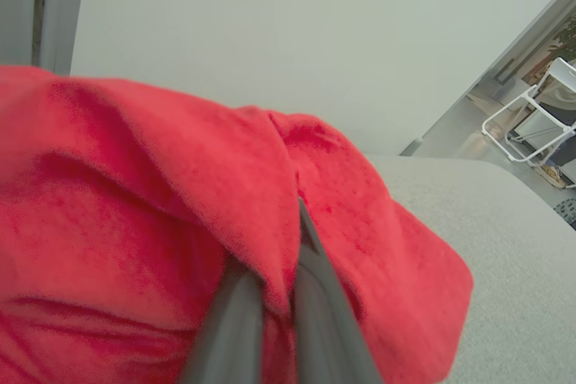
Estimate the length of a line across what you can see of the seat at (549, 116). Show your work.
Actual span ~ 44.0 cm
Opposite edges: (525, 91), (569, 137)
Apparent span = sqrt((569 - 525)**2 + (137 - 91)**2) = 64 px
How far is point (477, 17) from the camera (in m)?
0.675
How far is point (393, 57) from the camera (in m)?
0.670
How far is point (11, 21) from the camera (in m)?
0.377
